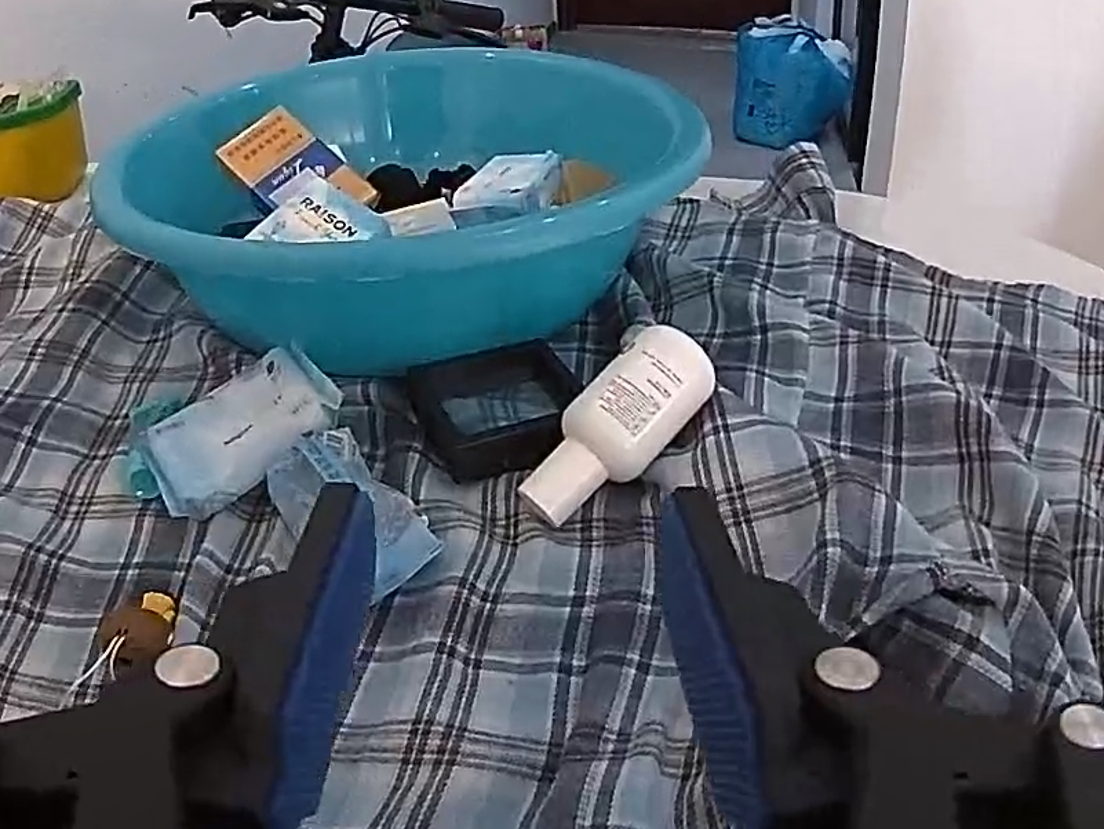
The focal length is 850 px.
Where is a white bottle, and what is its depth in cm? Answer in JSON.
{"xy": [626, 417], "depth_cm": 31.7}
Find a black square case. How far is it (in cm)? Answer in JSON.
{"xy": [488, 403], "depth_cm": 38.6}
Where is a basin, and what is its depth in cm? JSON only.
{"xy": [399, 306], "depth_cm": 36.1}
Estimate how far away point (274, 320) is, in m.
0.37
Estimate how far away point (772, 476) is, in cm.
29.6
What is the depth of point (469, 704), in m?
0.25
